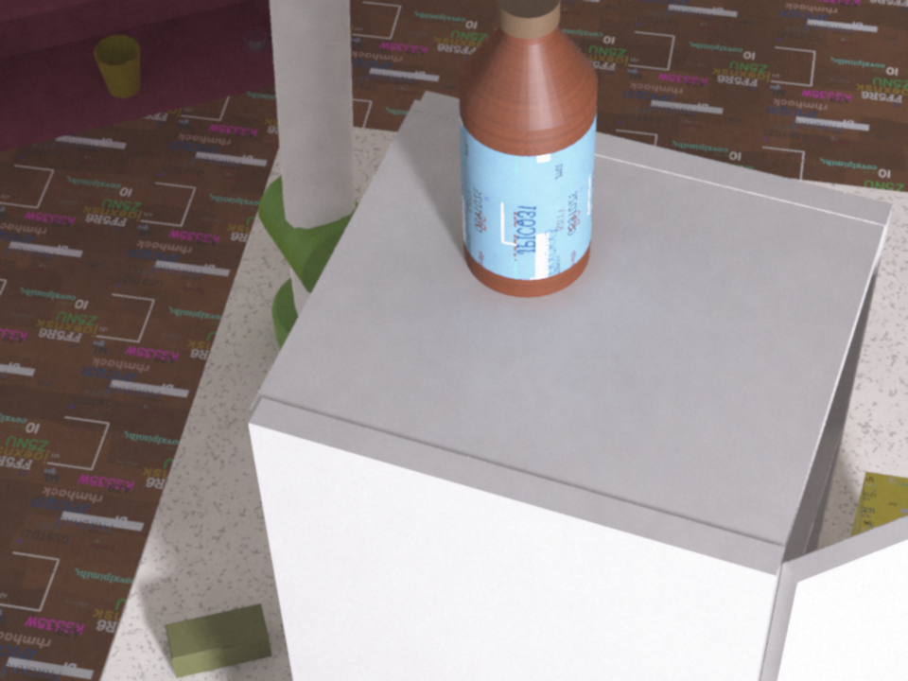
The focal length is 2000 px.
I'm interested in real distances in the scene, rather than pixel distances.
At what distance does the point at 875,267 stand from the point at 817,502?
160 millimetres

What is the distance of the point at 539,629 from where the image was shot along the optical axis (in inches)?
42.13

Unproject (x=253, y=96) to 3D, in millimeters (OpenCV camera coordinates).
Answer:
(-333, -404, 3322)

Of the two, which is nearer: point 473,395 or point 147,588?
point 473,395

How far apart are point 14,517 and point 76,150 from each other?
714 mm

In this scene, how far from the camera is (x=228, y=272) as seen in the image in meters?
3.081

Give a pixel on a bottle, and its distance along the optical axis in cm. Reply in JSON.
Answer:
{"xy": [527, 152], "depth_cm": 98.0}

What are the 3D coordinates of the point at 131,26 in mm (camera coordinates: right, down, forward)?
(-549, -534, 3415)

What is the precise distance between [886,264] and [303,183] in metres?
0.559

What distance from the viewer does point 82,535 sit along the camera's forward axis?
278.4 cm

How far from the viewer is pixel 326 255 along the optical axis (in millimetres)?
1638

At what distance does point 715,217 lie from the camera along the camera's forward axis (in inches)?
43.25

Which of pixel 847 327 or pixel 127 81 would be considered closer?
pixel 847 327

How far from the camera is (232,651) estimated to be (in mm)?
1552

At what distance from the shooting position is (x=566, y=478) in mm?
992

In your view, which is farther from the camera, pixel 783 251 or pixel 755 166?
pixel 755 166

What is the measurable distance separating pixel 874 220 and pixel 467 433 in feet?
0.862

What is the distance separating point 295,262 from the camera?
5.398 feet
